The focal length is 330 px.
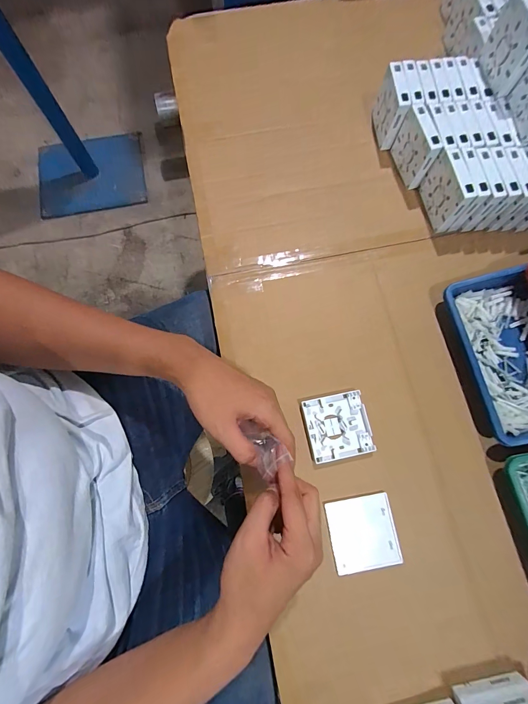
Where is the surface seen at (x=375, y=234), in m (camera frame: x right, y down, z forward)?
(0.188, -0.197, 0.549)

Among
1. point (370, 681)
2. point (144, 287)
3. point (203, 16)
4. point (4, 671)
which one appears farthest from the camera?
point (144, 287)

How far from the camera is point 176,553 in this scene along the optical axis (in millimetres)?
396

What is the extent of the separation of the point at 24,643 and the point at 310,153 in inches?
28.23

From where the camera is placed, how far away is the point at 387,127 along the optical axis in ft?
1.832

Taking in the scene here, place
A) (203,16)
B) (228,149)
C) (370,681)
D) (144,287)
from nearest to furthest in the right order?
(370,681) < (228,149) < (203,16) < (144,287)

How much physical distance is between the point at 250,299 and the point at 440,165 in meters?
0.361

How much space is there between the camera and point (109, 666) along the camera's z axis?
30.5cm

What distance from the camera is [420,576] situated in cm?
43.3

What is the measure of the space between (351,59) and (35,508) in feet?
2.738

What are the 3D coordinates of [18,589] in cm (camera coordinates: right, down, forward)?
(-17.4, 16.8, 23.0)

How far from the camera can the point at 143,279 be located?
52.55 inches

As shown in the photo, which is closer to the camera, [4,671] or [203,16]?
[4,671]

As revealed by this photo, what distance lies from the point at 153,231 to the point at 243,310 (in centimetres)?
106.8

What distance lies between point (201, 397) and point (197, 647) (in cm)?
20.8

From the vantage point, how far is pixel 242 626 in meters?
0.269

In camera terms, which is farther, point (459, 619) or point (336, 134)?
point (336, 134)

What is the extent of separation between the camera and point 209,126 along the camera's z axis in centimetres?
60.4

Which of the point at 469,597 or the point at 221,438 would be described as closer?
the point at 221,438

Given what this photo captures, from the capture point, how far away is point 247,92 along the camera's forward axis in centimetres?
62.7

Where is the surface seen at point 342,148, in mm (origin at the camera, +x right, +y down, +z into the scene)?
(144, -373, 598)

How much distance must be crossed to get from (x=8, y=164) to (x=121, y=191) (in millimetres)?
503

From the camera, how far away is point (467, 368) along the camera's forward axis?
0.492m
